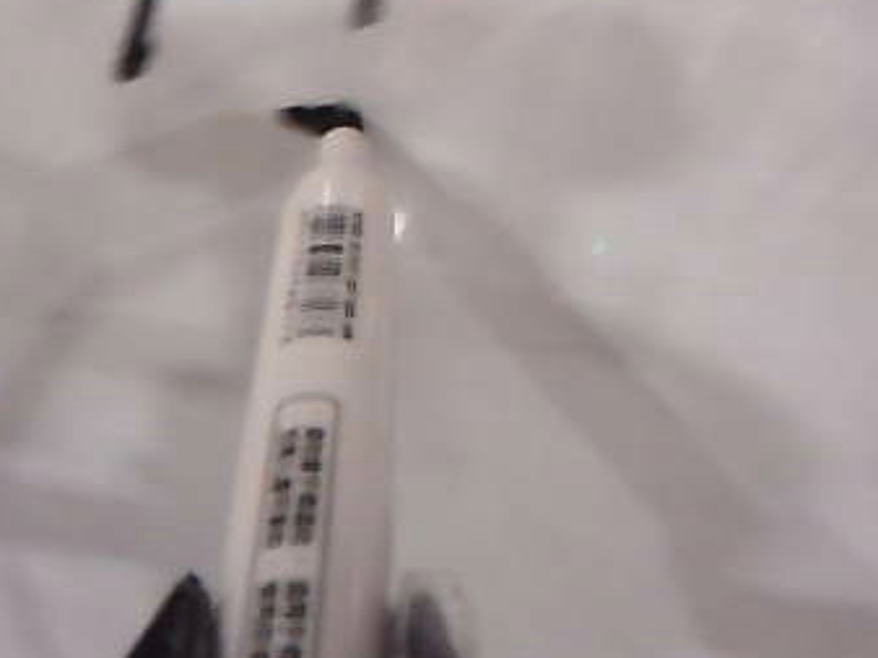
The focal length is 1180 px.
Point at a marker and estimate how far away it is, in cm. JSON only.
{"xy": [313, 433], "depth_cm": 11.1}
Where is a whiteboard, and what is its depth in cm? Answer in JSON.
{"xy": [798, 68], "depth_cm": 15.8}
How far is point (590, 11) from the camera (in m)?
0.160
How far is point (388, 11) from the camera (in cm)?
16.7
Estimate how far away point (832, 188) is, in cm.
16.6
